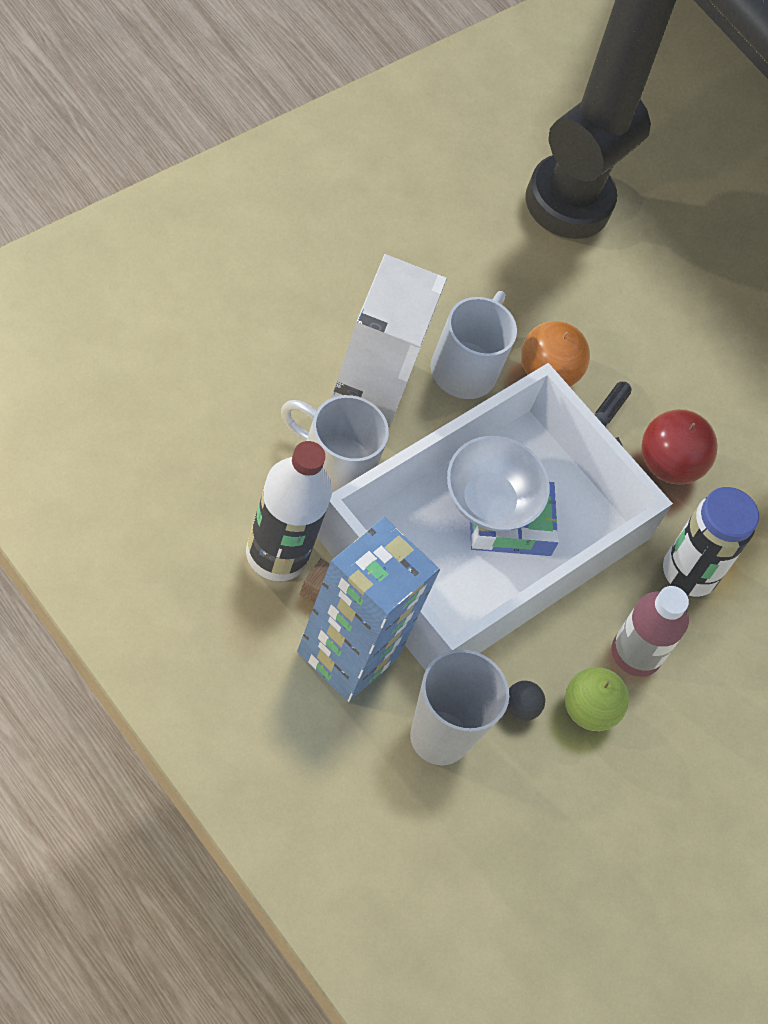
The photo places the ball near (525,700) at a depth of 2.09 m.
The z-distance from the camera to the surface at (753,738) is 2.16 m.
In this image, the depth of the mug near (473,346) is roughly 2.32 m.
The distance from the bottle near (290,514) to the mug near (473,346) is 0.40 m.
